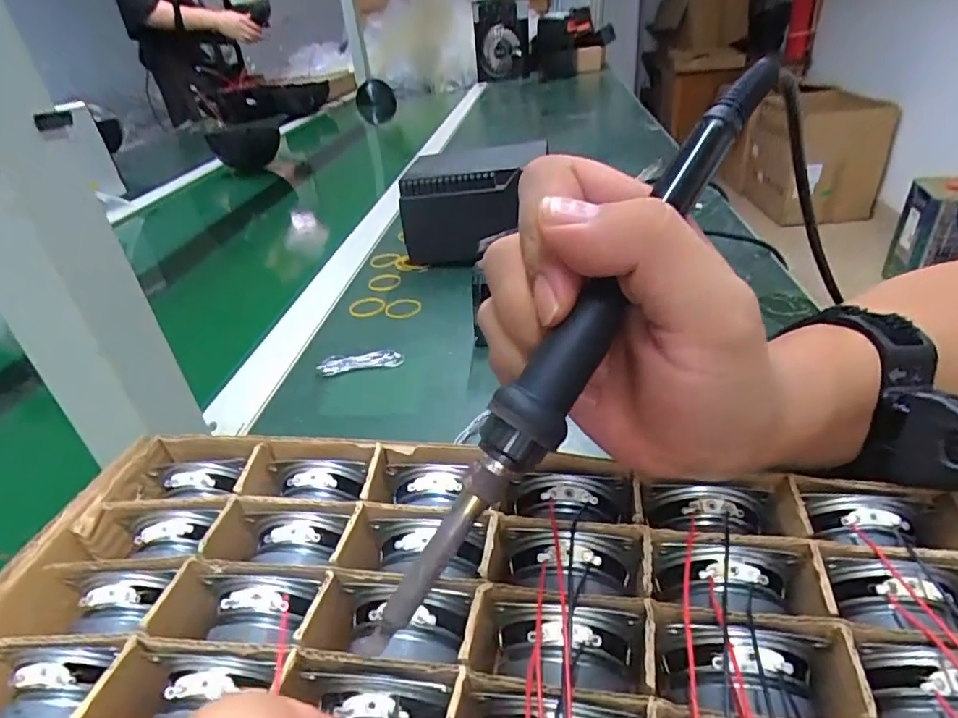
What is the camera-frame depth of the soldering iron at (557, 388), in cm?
15.4
